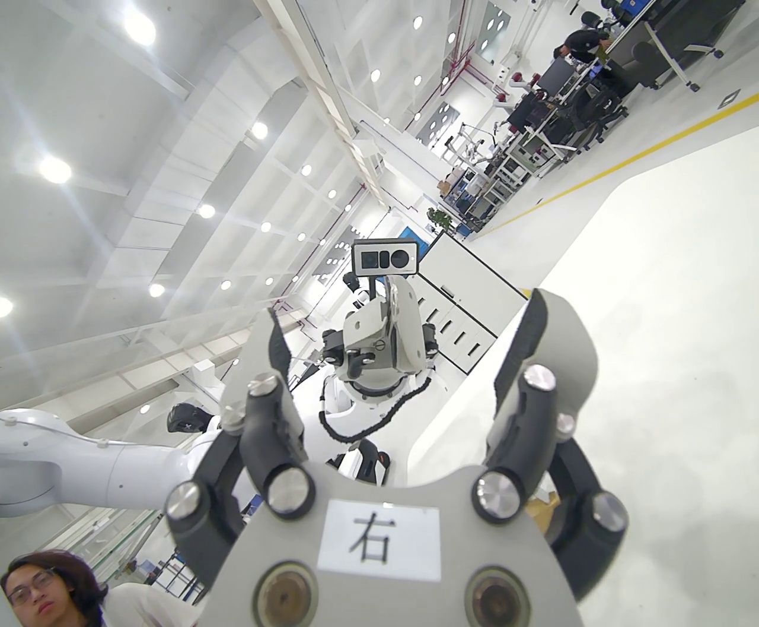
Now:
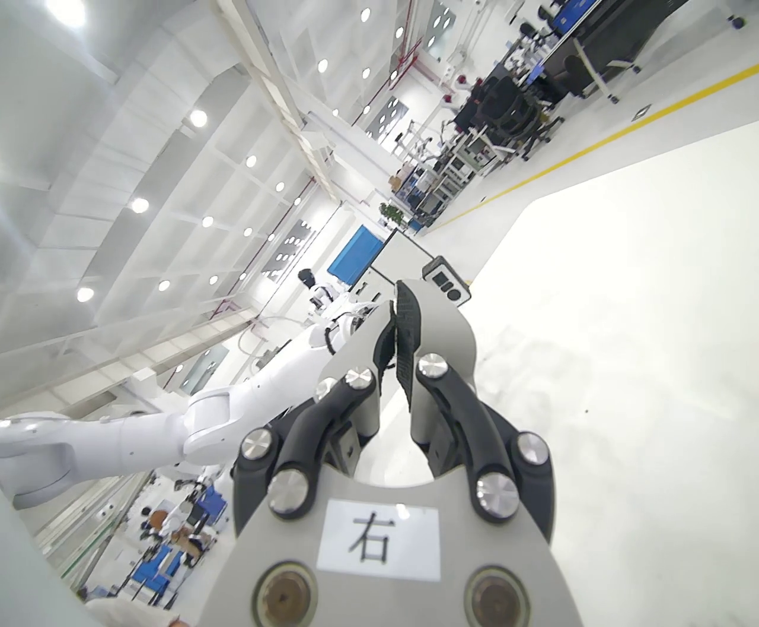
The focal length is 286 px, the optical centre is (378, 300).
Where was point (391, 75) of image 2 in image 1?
[443, 81]
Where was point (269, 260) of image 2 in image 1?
[320, 264]
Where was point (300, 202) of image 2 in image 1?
[350, 208]
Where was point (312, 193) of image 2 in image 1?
[362, 200]
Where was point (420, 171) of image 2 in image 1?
[470, 174]
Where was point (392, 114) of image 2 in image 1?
[443, 119]
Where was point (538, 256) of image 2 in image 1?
[653, 246]
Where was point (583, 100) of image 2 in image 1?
[656, 90]
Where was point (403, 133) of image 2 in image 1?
[454, 136]
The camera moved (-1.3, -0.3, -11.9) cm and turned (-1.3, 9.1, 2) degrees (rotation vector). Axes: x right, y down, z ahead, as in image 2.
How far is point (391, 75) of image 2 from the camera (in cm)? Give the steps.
Same point in image 1: (443, 81)
Lens distortion: small
With the camera's turn undone = (443, 81) rotated by (1.3, -9.1, -2) degrees = (390, 74)
Disparity in x = 390 - 391 = -1 px, too small to triangulate
Estimated depth ≈ 577.6 cm
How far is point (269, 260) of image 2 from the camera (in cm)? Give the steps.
Same point in image 1: (320, 264)
Lens distortion: small
With the camera's turn undone = (320, 264) rotated by (1.3, -9.1, -2) degrees = (269, 258)
Disparity in y = 258 - 260 = -2 px, too small to triangulate
Estimated depth ≈ 611.2 cm
